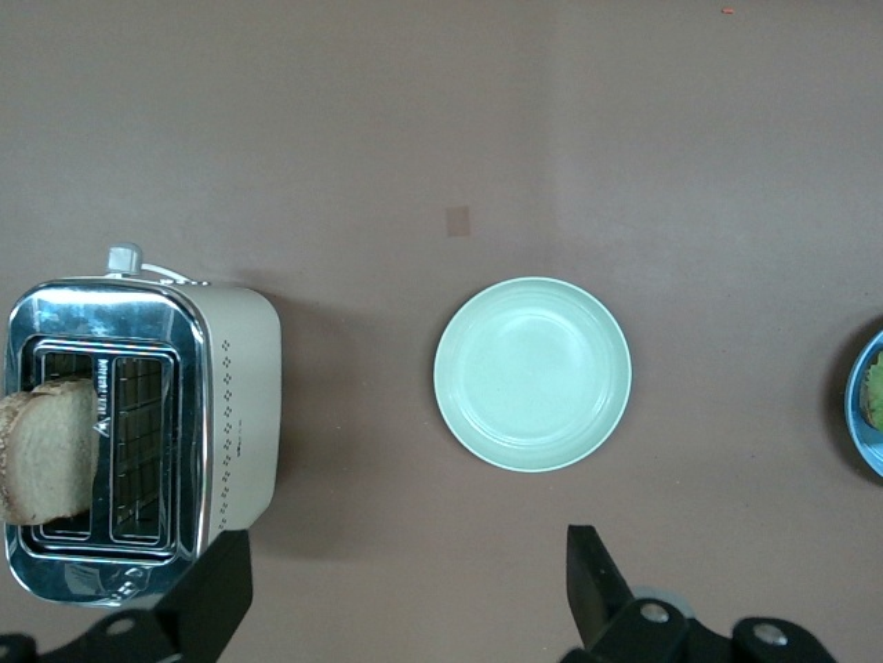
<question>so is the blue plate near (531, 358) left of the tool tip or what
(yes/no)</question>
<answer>No</answer>
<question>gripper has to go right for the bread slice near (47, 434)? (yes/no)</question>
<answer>No</answer>
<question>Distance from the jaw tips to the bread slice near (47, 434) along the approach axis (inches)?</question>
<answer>About 8.0 inches</answer>
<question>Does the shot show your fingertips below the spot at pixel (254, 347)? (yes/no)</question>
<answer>Yes</answer>
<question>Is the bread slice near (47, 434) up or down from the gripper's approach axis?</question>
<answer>Down</answer>
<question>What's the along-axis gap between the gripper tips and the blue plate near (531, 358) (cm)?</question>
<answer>About 39.2 centimeters</answer>
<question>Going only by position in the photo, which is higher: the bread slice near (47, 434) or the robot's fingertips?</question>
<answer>The bread slice near (47, 434)</answer>
